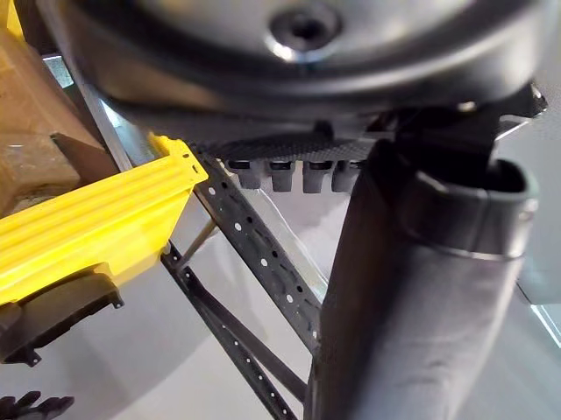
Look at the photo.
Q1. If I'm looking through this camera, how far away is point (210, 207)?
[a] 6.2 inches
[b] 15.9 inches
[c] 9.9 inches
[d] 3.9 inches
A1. [b]

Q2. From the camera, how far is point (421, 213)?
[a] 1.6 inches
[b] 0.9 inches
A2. [a]

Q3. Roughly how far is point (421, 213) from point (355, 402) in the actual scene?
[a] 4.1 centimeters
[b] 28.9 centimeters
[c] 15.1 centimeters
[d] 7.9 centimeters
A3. [a]

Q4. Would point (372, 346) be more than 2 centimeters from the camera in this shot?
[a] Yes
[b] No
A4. [a]

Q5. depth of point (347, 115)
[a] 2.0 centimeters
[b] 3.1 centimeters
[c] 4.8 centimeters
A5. [c]

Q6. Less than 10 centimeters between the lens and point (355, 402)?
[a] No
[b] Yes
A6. [b]

